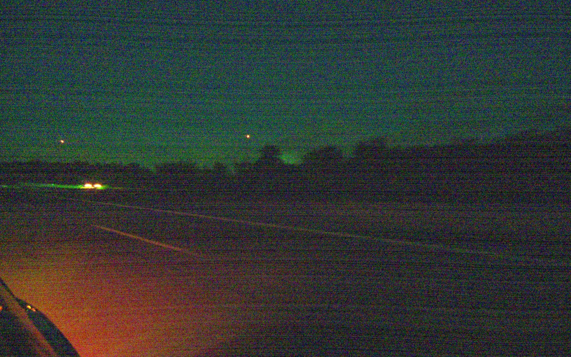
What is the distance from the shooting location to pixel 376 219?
9.43 meters

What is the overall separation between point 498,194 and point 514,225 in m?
22.3

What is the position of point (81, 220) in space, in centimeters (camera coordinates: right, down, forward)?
(-788, 166, 1172)

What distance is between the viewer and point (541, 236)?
6.76 meters

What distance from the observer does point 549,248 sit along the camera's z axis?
20.2ft

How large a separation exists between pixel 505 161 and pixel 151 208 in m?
67.4

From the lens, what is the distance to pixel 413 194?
30.5 meters

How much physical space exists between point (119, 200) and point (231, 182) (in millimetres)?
26478

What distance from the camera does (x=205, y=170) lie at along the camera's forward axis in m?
72.4

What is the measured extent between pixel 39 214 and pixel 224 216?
9.28m

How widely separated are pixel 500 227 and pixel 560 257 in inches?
81.6

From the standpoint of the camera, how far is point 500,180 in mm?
26615

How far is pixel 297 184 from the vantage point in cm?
3925

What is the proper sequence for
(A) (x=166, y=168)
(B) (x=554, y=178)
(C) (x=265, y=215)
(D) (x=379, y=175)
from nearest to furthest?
1. (C) (x=265, y=215)
2. (B) (x=554, y=178)
3. (D) (x=379, y=175)
4. (A) (x=166, y=168)

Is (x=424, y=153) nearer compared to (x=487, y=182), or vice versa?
(x=487, y=182)

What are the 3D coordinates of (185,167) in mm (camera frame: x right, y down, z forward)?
(-20351, -1968, 63382)

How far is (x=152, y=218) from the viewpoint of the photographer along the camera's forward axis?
12204mm

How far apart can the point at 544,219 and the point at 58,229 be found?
13.9 metres

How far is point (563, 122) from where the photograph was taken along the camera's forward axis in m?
56.0

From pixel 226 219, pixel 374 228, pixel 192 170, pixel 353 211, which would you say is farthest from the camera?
pixel 192 170

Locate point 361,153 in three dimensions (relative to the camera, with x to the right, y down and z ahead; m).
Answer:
(20.62, -5.95, 76.41)

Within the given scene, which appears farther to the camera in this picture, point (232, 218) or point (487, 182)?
point (487, 182)

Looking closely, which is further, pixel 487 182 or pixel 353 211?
pixel 487 182
